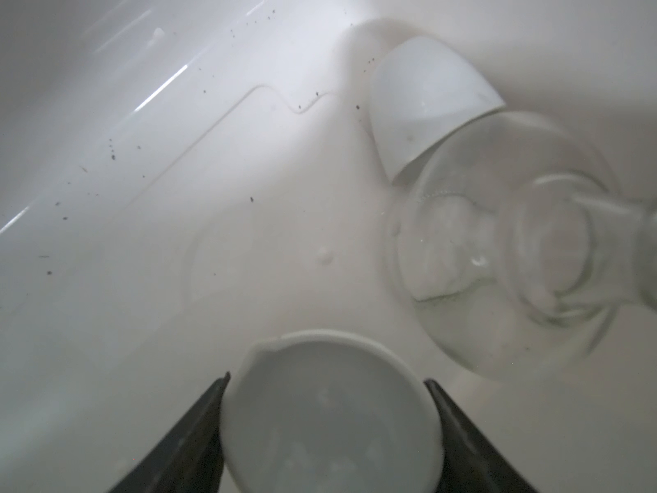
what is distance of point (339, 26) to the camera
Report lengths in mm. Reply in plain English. Point (339, 26) appears at a camera distance of 116 millimetres.
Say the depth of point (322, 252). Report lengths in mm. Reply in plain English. The distance from the camera to point (322, 252) is 119 millimetres.
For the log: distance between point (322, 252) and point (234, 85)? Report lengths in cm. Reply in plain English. Measured in 3D, the distance from point (322, 252) to point (234, 85) is 7 centimetres.
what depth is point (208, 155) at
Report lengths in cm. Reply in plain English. The camera sees point (208, 155) at a depth of 11 centimetres.
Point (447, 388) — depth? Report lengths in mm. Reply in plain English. In this image, the depth of point (447, 388) is roughly 134 millimetres.
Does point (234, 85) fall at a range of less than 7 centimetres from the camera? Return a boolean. False
